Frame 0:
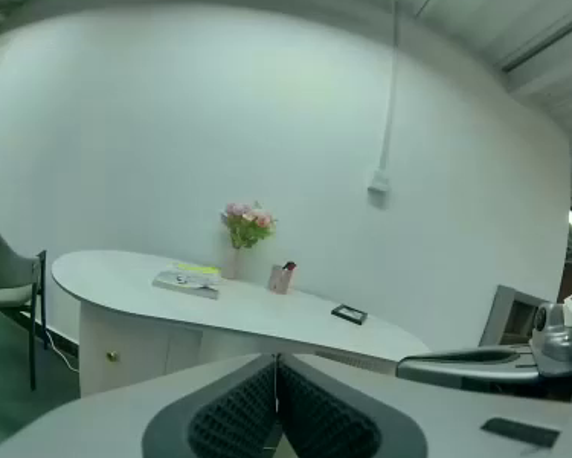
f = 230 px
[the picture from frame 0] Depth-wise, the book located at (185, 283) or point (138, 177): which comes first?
The book located at (185, 283)
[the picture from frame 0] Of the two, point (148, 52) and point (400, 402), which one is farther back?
Point (148, 52)
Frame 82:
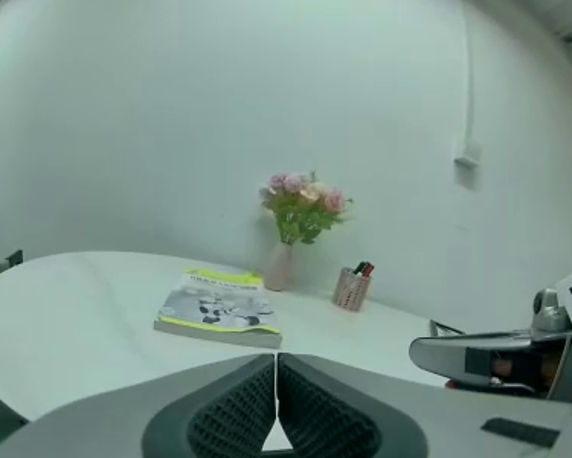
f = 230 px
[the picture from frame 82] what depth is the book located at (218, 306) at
About 38.4 cm
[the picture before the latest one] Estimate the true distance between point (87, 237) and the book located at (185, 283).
About 81.2 cm
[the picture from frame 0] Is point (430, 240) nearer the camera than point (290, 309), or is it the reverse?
Point (290, 309)
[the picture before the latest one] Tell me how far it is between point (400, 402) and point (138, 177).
About 124.7 cm
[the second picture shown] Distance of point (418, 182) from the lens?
About 72.9 cm
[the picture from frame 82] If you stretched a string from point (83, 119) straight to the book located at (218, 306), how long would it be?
About 92.3 cm
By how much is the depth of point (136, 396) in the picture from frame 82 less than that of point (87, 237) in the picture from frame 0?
91.1 cm
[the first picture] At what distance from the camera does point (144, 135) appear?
About 100.6 cm
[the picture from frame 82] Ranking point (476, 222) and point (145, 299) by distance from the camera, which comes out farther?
Point (476, 222)
